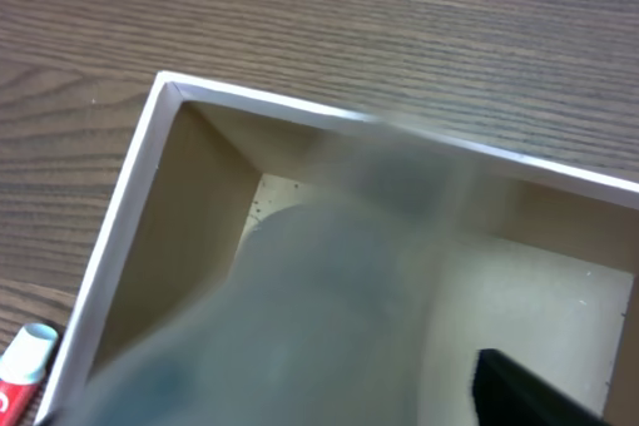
(1) Do we move right or left to line up with the toothpaste tube located at column 15, row 376?
Solution: Left.
(2) How far does the hand have to reach forward to get level with the toothpaste tube located at column 15, row 376 (m)?
Solution: 0.070 metres.
(3) Where is the toothpaste tube located at column 15, row 376 vertically relative to where my hand is pointing, in the wrist camera image (m)?
Solution: Down by 0.073 metres.
